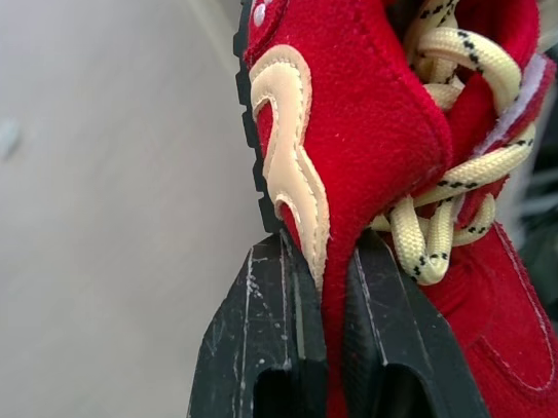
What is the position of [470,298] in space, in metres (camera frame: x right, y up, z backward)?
(0.043, -0.020, -0.091)

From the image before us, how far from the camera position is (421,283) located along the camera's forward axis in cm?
7.8

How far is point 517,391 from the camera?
0.09m

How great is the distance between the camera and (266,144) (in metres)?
0.09

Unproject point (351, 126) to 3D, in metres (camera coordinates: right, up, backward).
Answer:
(0.014, 0.015, -0.076)

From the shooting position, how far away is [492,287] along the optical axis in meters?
0.10

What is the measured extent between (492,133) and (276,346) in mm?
55

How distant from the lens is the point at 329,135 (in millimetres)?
80

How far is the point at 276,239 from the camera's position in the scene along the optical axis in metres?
0.08

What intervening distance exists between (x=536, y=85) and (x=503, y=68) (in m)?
0.01

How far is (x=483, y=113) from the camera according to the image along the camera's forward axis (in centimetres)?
7.5

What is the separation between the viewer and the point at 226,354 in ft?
0.20

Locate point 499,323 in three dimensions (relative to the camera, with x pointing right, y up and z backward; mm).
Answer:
(51, -27, -94)

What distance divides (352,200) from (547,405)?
70 mm

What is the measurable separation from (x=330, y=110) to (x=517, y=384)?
7.6cm

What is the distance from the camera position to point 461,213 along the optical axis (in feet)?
0.28
